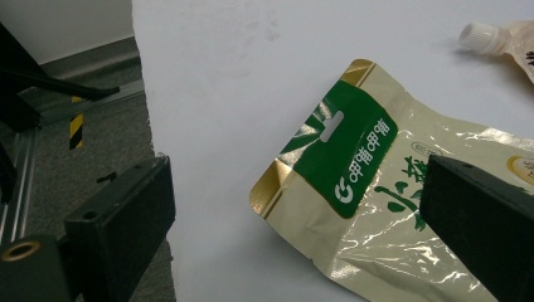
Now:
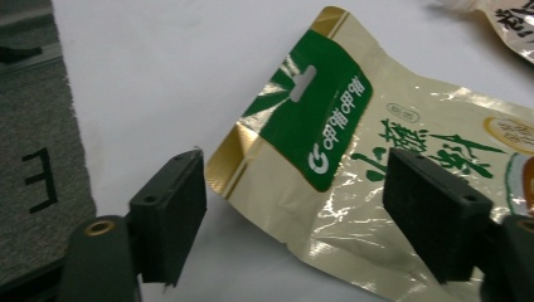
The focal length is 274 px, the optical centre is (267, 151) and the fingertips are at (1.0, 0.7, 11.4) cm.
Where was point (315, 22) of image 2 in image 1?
[344, 73]
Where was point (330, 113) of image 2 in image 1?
[356, 151]
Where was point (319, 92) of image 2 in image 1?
[346, 133]
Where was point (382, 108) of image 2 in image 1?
[406, 147]
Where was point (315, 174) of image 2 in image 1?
[340, 203]
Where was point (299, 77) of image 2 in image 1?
[328, 121]
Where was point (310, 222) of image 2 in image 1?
[335, 244]
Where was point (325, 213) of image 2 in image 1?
[349, 237]
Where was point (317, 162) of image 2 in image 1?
[343, 193]
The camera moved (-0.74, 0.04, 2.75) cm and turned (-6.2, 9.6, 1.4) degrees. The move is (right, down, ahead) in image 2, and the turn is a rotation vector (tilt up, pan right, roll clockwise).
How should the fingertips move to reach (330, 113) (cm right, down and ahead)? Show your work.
In image 1: (356, 151)
Lens distortion: small
Corrected for the turn = (356, 151) rotated by (6.2, -9.6, -1.4) degrees = (307, 120)
Disparity in x = 307 - 330 = -23 px
Pixels from centre = 307 - 267 = 40 px
Depth = (focal length * move right - pixels from centre * move ahead) / disparity = (274 * (-0.74) - 40 * 2.75) / (-23) = (-202.76 - 110) / (-23) = -312.76 / (-23) = 13.6 cm
Right of the camera = (x - centre x) * depth / focal length = (330 - 267) * 13.6 / 274 = 3.1 cm
Down from the camera = (y - centre y) * depth / focal length = (113 - 151) * 13.6 / 274 = -1.9 cm
From the fingertips = (right, down, depth) - fingertips = (3.1, -1.9, 13.6) - (1.0, 0.7, 11.4) = (2.1, -2.6, 2.2) cm
Between the fingers? no
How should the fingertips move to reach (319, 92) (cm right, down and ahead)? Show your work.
In image 1: (346, 133)
Lens distortion: small
Corrected for the turn = (346, 133) rotated by (6.2, -9.6, -1.4) degrees = (298, 103)
Disparity in x = 298 - 319 = -21 px
Pixels from centre = 298 - 267 = 31 px
Depth = (focal length * move right - pixels from centre * move ahead) / disparity = (274 * (-0.74) - 31 * 2.75) / (-21) = (-202.76 - 85.25) / (-21) = -288.01 / (-21) = 13.7 cm
Right of the camera = (x - centre x) * depth / focal length = (319 - 267) * 13.7 / 274 = 2.6 cm
Down from the camera = (y - centre y) * depth / focal length = (92 - 151) * 13.7 / 274 = -2.9 cm
From the fingertips = (right, down, depth) - fingertips = (2.6, -2.9, 13.7) - (1.0, 0.7, 11.4) = (1.6, -3.6, 2.3) cm
Between the fingers? no
